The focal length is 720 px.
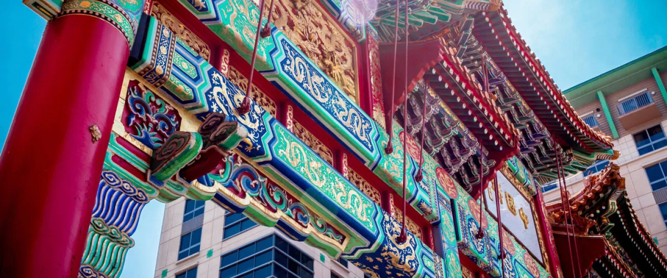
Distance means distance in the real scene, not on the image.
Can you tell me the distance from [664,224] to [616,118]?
5.13 metres

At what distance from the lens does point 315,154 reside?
5.31 meters

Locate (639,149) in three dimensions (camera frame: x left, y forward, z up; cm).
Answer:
(-1156, 2706, -41)

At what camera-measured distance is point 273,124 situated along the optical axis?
493cm

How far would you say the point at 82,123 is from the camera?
334 centimetres

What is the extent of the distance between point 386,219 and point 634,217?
1076 centimetres

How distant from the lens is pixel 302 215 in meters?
5.05

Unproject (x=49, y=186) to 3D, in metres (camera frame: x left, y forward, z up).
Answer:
(1.19, 3.02, -0.20)

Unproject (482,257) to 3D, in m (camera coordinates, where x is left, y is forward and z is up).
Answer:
(-1.51, 7.25, -1.20)

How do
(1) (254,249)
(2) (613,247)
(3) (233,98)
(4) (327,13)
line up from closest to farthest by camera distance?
(3) (233,98) → (4) (327,13) → (2) (613,247) → (1) (254,249)

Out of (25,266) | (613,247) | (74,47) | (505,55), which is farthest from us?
(613,247)

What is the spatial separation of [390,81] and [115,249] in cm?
394

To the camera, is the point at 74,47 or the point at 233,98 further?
the point at 233,98

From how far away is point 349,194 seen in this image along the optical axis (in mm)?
5500

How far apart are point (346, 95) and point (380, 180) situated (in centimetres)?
80

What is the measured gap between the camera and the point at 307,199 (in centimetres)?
509

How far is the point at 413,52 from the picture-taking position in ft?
22.5

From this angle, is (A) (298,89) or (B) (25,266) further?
(A) (298,89)

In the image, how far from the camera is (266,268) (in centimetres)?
1545

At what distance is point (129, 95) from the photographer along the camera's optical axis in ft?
13.1

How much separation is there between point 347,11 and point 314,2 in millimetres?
482

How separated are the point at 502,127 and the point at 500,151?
379mm

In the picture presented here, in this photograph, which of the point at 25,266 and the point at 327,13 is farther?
the point at 327,13
